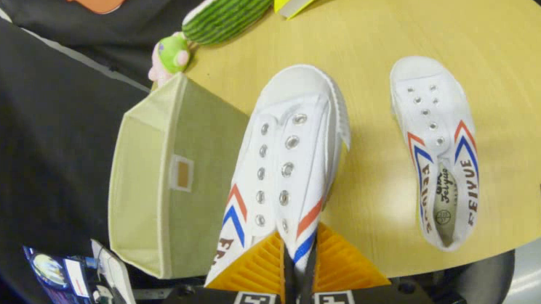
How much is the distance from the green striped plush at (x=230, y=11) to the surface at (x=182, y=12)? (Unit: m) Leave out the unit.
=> 0.404
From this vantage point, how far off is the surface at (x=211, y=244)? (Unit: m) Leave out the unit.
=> 0.260
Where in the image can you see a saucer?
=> no saucer in this image
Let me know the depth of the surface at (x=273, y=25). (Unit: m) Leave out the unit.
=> 0.503
